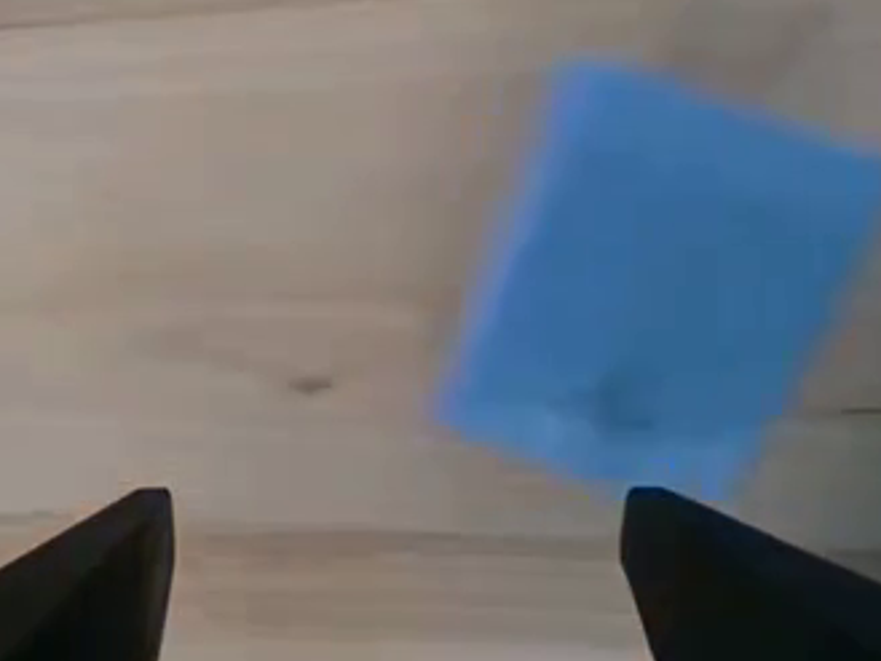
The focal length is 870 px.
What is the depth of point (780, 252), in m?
0.11
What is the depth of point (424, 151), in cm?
14.1
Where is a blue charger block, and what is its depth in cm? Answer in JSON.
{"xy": [686, 234], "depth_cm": 11.2}
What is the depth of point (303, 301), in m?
0.15
